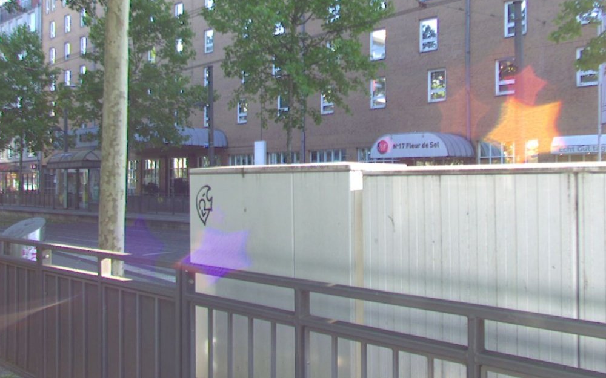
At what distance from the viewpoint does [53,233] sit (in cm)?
2169

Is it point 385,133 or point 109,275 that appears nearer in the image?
point 109,275

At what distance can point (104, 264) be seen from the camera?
10699 mm

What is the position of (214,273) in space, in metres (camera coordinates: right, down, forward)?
(-1.65, 1.52, 11.25)

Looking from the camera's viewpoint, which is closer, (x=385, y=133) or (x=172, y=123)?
(x=172, y=123)

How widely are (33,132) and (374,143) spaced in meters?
20.8

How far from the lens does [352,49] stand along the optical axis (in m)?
19.5

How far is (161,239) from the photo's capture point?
18.8 meters

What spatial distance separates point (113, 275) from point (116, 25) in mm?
6265

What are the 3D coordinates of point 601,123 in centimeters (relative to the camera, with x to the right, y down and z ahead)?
(1312, -284, 2669)

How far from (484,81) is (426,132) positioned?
4109mm

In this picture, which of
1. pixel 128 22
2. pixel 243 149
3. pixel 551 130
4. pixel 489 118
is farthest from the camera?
pixel 243 149

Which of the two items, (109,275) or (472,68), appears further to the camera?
(472,68)

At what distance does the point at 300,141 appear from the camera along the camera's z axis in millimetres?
38661

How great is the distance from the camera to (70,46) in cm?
6054

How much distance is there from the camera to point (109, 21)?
4.17 metres

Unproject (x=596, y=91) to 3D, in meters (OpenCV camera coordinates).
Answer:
(12.96, -4.22, 26.82)

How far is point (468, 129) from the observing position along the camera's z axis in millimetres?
30841

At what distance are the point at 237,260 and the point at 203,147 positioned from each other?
12499 mm

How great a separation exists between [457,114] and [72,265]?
2473 centimetres

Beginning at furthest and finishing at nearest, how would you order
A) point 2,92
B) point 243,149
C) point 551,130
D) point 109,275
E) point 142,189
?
point 142,189
point 243,149
point 2,92
point 551,130
point 109,275

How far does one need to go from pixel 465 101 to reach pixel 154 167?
28830 millimetres

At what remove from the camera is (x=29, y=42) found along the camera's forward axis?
3960 cm
